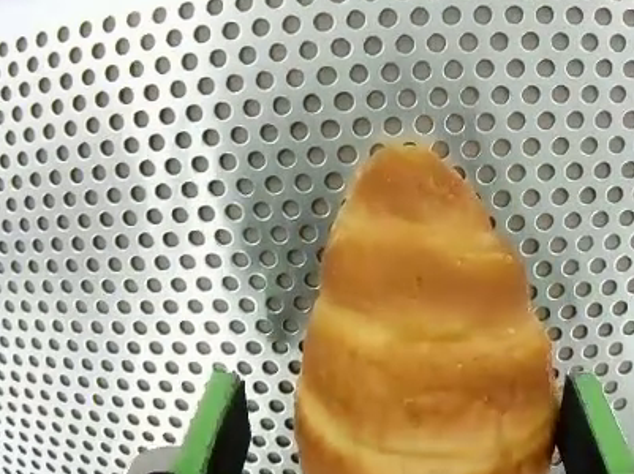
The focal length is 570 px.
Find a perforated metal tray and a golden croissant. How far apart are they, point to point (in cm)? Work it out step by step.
Perforated metal tray: at (141, 105), depth ~ 14.5 cm
Golden croissant: at (426, 405), depth ~ 11.8 cm
Offset across the image ~ 10.6 cm
Depth offset = 14.5 - 11.8 = 2.7 cm
Distance = sqrt(offset across the image**2 + depth offset**2) = sqrt(10.6**2 + 2.7**2) = 10.9 cm
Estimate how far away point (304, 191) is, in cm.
15.2
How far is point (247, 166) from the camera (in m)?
0.150
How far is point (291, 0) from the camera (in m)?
0.138
